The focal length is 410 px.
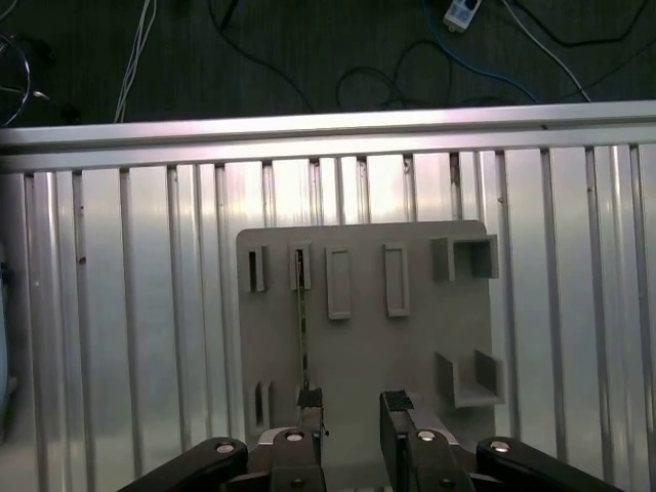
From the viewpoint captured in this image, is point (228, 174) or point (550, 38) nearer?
point (228, 174)

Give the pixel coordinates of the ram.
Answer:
[304,328]

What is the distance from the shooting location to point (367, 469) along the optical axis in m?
0.332

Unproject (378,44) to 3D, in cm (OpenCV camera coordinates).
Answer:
(14.8, -60.2, 117.4)

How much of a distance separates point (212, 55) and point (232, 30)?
9.4 cm

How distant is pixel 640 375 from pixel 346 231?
28.1 centimetres

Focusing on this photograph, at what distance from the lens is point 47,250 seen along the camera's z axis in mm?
336

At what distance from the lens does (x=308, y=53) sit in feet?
3.843

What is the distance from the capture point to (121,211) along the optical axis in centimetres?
34.0

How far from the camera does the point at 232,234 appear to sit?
341 millimetres

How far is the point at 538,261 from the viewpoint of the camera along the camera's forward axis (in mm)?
345

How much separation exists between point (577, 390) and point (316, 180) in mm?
286

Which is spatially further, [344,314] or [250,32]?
[250,32]

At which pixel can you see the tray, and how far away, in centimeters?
(359, 354), 33.1 centimeters

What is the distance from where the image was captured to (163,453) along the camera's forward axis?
33.7cm

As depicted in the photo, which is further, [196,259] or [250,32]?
[250,32]

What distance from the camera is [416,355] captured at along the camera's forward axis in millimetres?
332

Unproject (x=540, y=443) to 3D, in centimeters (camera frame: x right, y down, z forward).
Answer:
(18.1, 16.4, 34.1)

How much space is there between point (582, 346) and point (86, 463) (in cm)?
43.1
